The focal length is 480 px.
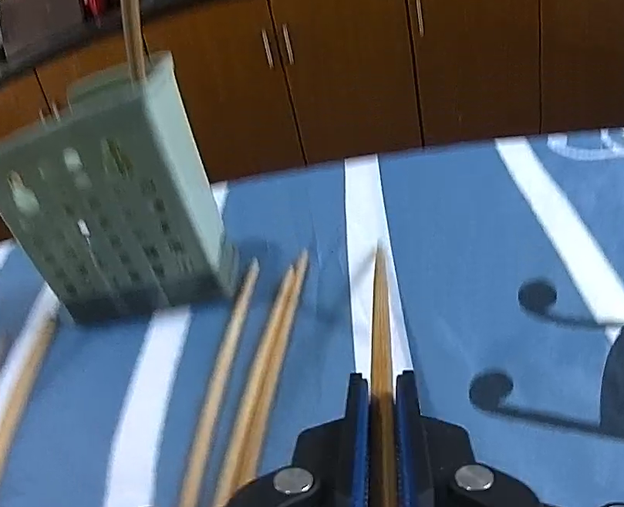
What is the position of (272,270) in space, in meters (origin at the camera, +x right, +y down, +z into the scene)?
(-0.025, 0.011, 0.304)

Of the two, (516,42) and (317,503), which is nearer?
(317,503)

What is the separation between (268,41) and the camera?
1.235 meters

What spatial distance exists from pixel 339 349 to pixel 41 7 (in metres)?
1.993

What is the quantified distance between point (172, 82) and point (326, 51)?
1129 mm

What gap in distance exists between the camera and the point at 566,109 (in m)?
1.365

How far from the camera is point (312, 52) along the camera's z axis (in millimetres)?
1257

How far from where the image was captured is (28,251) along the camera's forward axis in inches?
10.48

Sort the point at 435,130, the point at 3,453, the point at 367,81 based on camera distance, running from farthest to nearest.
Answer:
the point at 435,130 → the point at 367,81 → the point at 3,453

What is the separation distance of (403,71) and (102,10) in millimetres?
1189

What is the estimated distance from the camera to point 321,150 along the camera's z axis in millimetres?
1452

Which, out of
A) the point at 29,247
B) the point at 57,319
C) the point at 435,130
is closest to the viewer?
the point at 29,247

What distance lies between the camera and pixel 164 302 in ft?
0.962

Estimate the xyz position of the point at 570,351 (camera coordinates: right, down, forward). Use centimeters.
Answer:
(12.4, 4.8, 20.2)

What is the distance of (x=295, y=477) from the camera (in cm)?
7.6

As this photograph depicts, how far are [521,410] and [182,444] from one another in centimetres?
16.1

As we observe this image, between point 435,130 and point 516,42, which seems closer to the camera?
point 516,42

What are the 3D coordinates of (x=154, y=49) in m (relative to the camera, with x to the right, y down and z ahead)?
(-0.465, -0.579, 1.219)

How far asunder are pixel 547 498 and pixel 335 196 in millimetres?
261

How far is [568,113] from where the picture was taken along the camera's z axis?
137.6cm

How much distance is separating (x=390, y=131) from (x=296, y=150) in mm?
296

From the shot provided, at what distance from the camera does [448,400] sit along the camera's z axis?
20.1 centimetres

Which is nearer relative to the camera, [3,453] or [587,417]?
[587,417]
